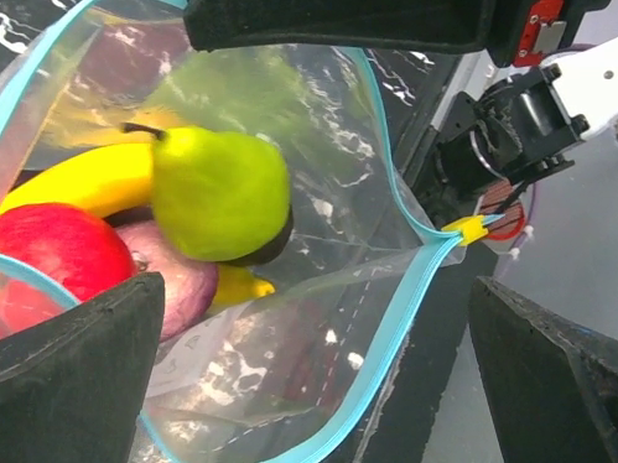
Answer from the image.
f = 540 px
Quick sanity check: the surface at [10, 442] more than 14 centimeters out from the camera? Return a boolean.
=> False
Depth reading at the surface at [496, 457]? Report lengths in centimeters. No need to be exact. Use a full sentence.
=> The surface at [496, 457] appears at a camera distance of 46 centimeters.
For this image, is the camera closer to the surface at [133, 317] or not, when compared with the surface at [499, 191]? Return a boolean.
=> True
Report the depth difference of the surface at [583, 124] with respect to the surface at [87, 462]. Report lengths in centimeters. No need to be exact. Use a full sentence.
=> The offset in depth of the surface at [583, 124] relative to the surface at [87, 462] is 29 centimeters.
